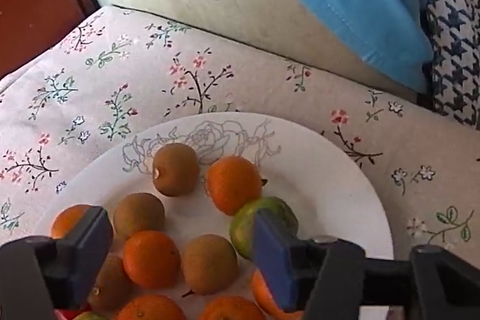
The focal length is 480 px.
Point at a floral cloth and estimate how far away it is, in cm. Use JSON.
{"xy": [105, 61], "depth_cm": 40.1}
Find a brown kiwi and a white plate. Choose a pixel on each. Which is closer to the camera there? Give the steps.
Brown kiwi: pixel (175, 162), depth ≈ 26.0 cm
White plate: pixel (331, 197), depth ≈ 22.8 cm
Compare the depths: 22.8 < 26.0
Closer to the camera: white plate
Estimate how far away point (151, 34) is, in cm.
39.4
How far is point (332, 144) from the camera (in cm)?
24.6
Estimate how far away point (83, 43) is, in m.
0.432
